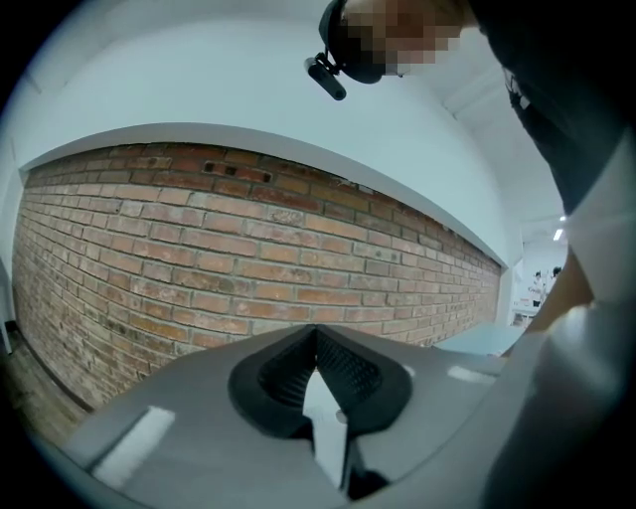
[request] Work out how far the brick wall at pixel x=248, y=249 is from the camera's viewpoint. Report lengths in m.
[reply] 0.399 metres
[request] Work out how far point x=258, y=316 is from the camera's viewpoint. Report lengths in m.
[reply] 0.396 metres
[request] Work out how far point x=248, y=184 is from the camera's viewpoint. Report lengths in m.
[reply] 0.407 metres
